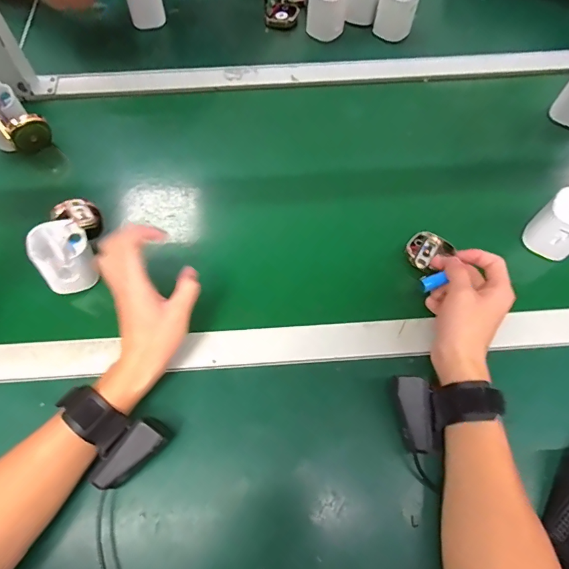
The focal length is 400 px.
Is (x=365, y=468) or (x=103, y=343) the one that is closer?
(x=365, y=468)

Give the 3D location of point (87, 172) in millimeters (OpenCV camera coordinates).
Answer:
(-277, -157, 560)

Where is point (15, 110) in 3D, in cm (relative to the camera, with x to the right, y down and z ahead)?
(-35.6, -22.9, 52.7)

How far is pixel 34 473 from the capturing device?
0.322 m

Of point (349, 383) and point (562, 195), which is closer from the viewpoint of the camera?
point (349, 383)

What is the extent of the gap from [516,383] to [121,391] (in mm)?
401

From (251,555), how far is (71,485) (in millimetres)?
172

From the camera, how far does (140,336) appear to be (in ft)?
1.188

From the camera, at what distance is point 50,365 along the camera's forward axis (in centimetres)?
41.4

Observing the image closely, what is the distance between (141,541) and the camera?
34.7 cm

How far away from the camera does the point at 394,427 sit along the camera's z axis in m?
0.393

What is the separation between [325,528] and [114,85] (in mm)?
680

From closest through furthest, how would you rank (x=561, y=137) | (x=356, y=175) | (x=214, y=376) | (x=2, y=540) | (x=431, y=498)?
1. (x=2, y=540)
2. (x=431, y=498)
3. (x=214, y=376)
4. (x=356, y=175)
5. (x=561, y=137)

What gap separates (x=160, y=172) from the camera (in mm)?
581

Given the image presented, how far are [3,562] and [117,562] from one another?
87 millimetres

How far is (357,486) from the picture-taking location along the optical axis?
370mm

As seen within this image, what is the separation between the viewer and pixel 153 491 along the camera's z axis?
1.198 feet

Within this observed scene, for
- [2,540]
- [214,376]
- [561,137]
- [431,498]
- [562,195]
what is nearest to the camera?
[2,540]

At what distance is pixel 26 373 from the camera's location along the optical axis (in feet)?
1.343

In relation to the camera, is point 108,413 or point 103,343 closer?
point 108,413

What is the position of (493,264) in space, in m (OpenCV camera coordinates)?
(0.212, -0.020, 0.415)

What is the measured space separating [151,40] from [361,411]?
72.2cm

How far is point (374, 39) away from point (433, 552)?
2.505ft
